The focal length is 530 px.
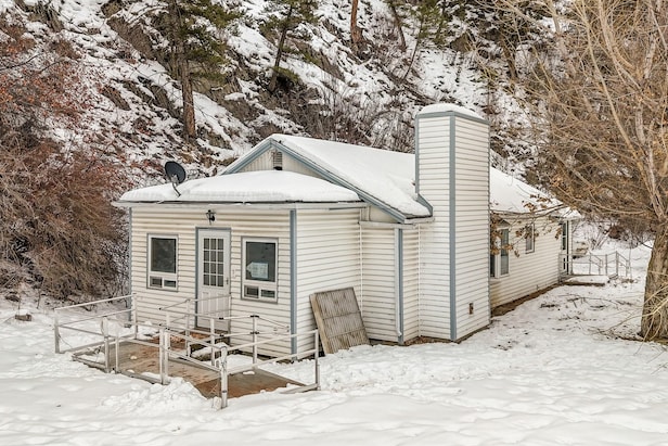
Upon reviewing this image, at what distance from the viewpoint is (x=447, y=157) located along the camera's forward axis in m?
12.5

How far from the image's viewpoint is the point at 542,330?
13.2m

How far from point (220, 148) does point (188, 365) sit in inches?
629

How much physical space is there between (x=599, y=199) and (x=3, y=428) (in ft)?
42.3

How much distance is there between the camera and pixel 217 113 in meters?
25.8

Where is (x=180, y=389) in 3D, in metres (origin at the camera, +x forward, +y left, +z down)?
(7.74, 2.23, 2.41)

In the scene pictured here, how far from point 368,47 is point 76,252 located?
96.8 ft

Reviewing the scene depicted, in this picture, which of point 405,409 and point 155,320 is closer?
point 405,409

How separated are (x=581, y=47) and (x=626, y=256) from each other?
2082 cm

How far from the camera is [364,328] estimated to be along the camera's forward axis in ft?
40.2

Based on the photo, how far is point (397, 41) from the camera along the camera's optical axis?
134ft

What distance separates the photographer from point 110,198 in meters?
15.0

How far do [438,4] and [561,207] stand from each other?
34063mm

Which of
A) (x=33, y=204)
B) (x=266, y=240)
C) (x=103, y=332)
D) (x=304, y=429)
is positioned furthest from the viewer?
(x=33, y=204)

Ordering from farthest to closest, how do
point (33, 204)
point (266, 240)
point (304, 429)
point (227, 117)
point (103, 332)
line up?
point (227, 117) > point (33, 204) > point (266, 240) > point (103, 332) > point (304, 429)

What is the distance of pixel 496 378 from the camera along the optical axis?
9.07 m

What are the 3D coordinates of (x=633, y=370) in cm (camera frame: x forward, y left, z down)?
(981, -557, 274)

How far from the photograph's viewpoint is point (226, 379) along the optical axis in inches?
288

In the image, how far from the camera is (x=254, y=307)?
11.2 m

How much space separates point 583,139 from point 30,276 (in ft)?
46.0

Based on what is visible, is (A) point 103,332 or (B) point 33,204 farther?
(B) point 33,204

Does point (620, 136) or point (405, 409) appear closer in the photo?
point (405, 409)

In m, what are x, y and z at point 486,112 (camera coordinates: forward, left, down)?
(34.95, -10.08, -7.32)
